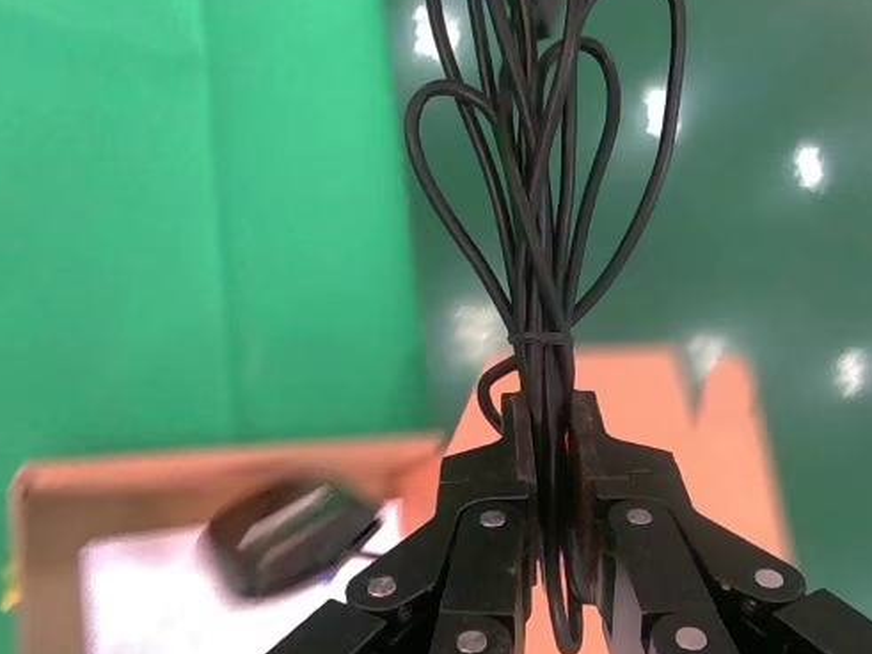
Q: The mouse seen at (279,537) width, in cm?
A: A grasp on the mouse seen at (279,537) requires a jaw opening of about 4.5 centimeters.
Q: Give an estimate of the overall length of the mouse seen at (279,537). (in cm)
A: The maximum extent of the mouse seen at (279,537) is roughly 6.5 centimeters.
